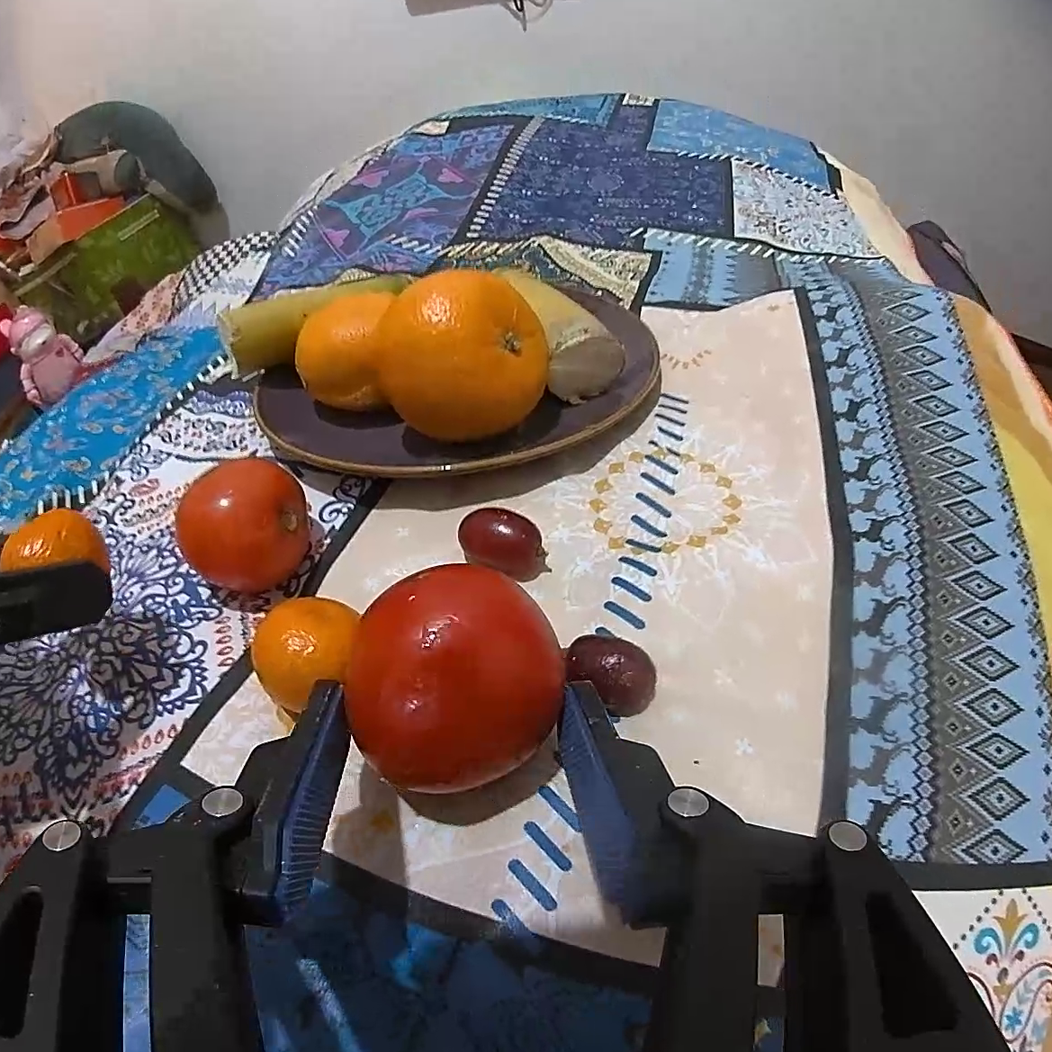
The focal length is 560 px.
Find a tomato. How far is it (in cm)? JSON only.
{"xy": [457, 666], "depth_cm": 10.1}
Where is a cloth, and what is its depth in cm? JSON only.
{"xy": [858, 544], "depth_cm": 14.4}
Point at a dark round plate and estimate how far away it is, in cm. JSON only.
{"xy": [332, 438], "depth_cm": 23.5}
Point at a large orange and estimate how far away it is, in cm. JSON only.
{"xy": [463, 354], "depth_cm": 18.5}
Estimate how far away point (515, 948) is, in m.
0.099
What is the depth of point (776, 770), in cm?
11.4
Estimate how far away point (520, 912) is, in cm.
10.5
